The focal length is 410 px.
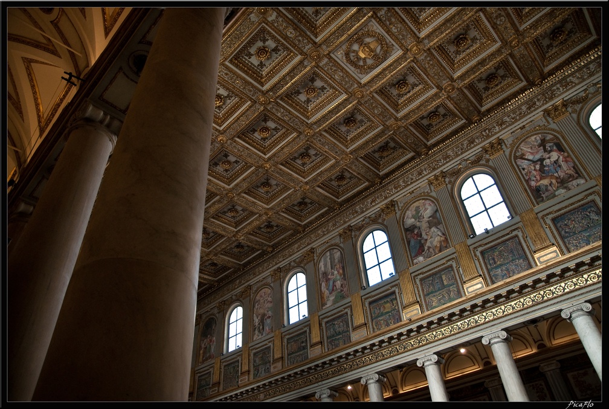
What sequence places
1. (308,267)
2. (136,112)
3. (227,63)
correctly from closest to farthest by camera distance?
(136,112), (227,63), (308,267)

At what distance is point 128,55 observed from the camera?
22.7 feet

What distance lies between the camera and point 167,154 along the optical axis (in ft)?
8.69

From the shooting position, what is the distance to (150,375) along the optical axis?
5.97ft

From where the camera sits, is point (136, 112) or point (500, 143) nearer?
point (136, 112)

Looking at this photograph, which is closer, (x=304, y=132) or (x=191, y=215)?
(x=191, y=215)

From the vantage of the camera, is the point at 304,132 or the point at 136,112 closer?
the point at 136,112

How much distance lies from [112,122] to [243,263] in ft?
34.5

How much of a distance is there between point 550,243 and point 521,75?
4.44 metres

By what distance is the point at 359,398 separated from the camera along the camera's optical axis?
1374 cm

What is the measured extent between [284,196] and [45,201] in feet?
27.9

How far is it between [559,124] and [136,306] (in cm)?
1079

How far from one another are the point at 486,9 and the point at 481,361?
9.20 meters

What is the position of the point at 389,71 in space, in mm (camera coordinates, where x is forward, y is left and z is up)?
(10281, -2136, 3345)

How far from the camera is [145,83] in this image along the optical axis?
321cm

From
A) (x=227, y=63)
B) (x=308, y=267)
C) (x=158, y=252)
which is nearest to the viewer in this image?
(x=158, y=252)

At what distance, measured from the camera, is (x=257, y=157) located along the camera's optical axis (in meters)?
12.4

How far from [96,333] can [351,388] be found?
44.0 ft

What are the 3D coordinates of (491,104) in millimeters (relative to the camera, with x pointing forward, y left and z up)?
(11211, -5132, 2736)

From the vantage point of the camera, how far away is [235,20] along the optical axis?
8812mm

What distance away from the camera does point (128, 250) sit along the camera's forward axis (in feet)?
7.14

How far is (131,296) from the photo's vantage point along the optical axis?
2014 mm

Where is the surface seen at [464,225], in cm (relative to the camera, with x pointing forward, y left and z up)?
(1069, -418, -54)
